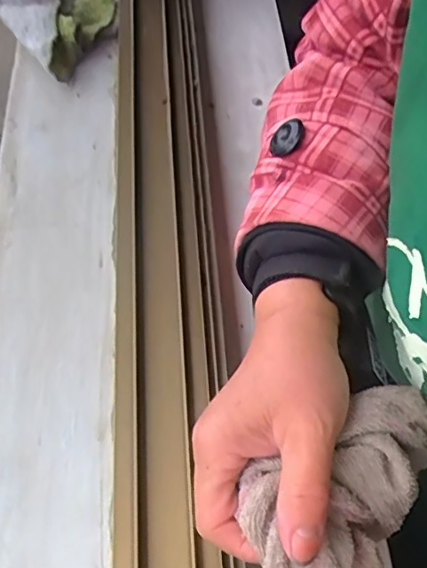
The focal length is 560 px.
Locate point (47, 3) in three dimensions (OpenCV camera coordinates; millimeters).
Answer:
(-169, -285, 594)

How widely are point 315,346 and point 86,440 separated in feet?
0.64

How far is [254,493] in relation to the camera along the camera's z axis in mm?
237

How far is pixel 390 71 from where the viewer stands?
32.5 cm

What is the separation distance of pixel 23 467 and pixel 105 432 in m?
0.06

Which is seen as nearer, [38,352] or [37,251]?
[38,352]

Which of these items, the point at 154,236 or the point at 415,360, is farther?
the point at 154,236

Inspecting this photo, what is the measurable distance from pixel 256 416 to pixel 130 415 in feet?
0.44

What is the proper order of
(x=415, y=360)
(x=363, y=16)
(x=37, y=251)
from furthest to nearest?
(x=37, y=251)
(x=363, y=16)
(x=415, y=360)

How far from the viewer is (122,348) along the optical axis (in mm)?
380

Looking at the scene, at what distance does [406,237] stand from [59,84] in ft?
1.39

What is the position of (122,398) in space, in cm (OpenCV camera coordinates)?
(-6.0, 7.6, 36.2)

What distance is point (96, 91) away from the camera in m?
0.56

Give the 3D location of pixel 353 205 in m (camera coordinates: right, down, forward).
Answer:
(0.075, -0.042, 0.298)

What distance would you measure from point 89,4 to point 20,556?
1.719 feet

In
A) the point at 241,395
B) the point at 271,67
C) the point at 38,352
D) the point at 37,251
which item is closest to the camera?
the point at 241,395

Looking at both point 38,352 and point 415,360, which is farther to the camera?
point 38,352

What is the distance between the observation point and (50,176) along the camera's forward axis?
50.1 centimetres

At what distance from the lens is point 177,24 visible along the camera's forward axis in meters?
0.58

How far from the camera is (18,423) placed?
1.248 ft

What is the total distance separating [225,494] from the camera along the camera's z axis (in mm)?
242

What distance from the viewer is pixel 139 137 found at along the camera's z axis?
1.613 ft
